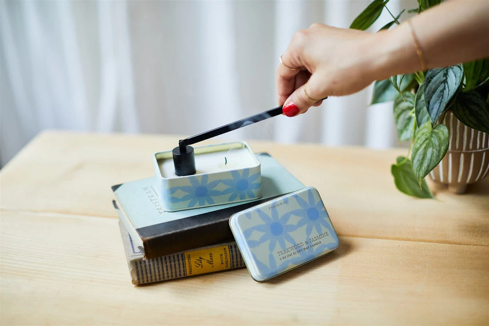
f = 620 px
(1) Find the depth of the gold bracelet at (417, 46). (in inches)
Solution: approximately 24.7 inches
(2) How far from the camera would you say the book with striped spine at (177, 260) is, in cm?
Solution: approximately 70.8 centimetres
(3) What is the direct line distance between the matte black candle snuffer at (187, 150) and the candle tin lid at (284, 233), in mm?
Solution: approximately 148 millimetres
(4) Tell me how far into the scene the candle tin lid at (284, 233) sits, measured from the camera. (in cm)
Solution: approximately 72.2 centimetres
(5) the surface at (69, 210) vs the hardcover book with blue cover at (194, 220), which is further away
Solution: the surface at (69, 210)
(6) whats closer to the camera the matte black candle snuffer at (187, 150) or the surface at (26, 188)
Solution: the matte black candle snuffer at (187, 150)
